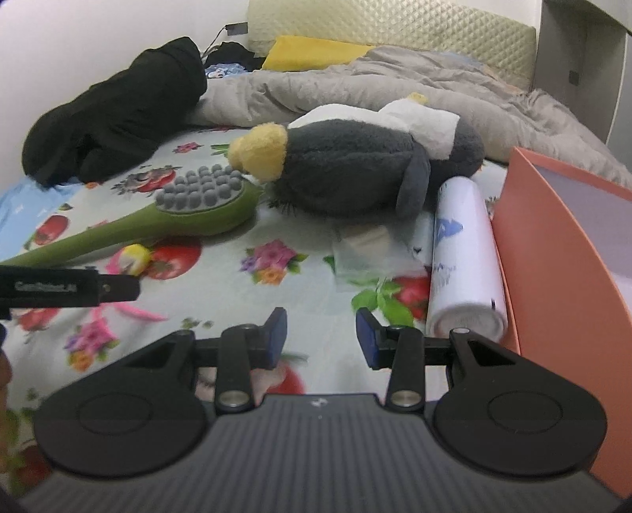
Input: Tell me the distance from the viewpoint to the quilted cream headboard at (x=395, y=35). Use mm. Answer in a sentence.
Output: From the viewpoint of this photo, the quilted cream headboard at (x=395, y=35) is 1389 mm away.
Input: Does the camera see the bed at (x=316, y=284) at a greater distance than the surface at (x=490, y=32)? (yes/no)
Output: no
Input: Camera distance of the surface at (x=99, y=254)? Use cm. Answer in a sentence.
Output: Seen from the camera, the surface at (x=99, y=254) lies at a depth of 27.8 cm.
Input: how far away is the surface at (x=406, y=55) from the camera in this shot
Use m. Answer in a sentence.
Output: The estimated depth of the surface at (x=406, y=55) from the camera is 0.842 m.
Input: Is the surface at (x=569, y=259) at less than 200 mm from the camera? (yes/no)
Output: yes
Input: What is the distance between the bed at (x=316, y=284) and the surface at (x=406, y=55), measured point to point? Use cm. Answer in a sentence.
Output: The actual distance between the bed at (x=316, y=284) and the surface at (x=406, y=55) is close to 96.6 cm.
